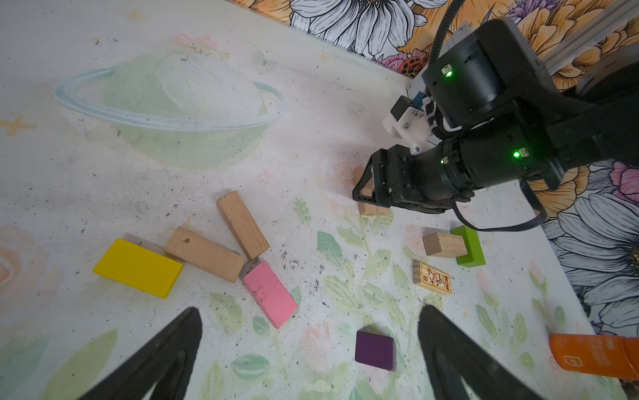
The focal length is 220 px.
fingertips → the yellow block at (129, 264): 195 mm.
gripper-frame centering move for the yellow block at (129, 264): Left: 161 mm, then down: 57 mm.
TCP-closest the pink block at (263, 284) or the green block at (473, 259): The pink block.
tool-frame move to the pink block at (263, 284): Left: 49 mm, then down: 100 mm, then forward: 112 mm.
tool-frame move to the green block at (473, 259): Right: 268 mm, then down: 167 mm, then forward: 217 mm.
